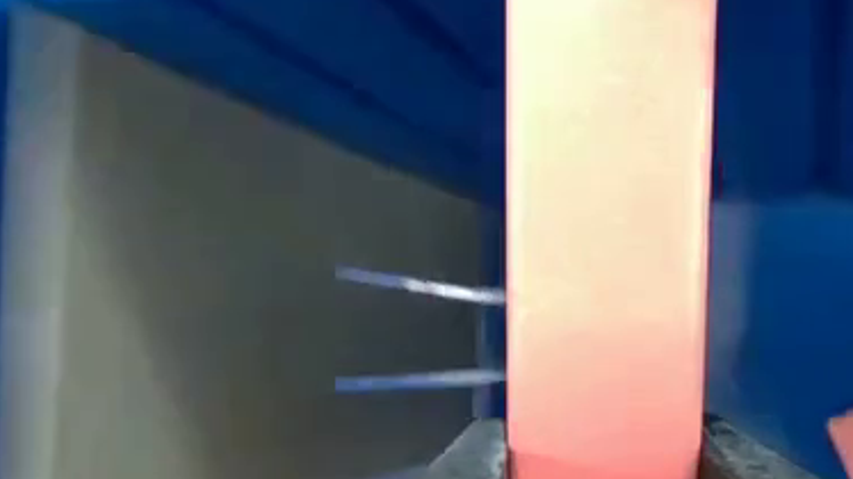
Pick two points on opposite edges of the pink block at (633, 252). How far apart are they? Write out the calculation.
Physical span ≈ 2.4 cm
Opposite edges: (505, 252), (708, 252)
Span in the image = 708 − 505 = 203 px
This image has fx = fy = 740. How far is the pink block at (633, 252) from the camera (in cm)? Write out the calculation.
Depth = focal length × physical span / span in the image = 740 × 2.4 / 203 = 8.7 cm
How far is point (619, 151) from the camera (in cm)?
8.5
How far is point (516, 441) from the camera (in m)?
0.09
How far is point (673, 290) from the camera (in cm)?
8.7
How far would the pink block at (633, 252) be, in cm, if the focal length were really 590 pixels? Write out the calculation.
Depth = focal length × physical span / span in the image = 590 × 2.4 / 203 = 7.0 cm
